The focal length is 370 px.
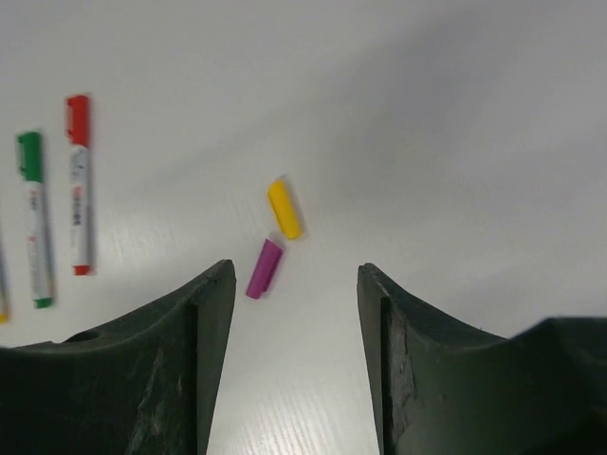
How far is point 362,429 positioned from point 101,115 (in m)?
0.306

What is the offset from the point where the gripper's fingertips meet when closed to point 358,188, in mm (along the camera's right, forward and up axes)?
(37, 113, 42)

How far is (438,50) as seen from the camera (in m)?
0.261

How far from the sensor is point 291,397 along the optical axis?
25.7 centimetres

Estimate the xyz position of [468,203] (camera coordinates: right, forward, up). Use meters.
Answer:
(0.106, 0.251, 0.014)

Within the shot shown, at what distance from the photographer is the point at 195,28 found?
288 mm

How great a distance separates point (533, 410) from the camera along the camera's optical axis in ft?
0.126

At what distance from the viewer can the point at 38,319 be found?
0.944 ft

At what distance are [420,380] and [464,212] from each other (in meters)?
0.207

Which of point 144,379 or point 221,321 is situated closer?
point 144,379

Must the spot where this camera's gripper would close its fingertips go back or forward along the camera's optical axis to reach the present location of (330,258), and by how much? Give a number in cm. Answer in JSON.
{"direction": "forward", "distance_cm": 11.2}

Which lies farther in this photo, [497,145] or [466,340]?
[497,145]

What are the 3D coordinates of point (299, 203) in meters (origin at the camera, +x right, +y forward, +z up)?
(-0.008, 0.267, 0.015)

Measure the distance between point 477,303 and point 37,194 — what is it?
33.9 cm

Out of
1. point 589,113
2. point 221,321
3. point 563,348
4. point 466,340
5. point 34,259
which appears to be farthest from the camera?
point 34,259

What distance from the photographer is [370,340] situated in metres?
0.119

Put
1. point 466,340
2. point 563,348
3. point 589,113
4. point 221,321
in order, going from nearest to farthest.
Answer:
point 563,348
point 466,340
point 221,321
point 589,113

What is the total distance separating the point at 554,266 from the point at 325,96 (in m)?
0.193

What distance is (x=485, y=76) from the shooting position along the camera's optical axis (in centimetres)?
25.6

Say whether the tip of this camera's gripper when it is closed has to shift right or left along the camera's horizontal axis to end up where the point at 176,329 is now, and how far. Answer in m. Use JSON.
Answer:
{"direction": "left", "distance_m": 0.029}

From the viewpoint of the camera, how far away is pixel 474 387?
5.0 centimetres

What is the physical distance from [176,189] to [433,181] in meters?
0.187

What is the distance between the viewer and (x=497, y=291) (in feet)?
0.803

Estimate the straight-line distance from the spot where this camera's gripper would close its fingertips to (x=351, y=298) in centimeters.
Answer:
11.7

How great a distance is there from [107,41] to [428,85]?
0.255 metres

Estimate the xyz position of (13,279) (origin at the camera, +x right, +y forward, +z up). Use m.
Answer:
(-0.236, 0.293, -0.043)
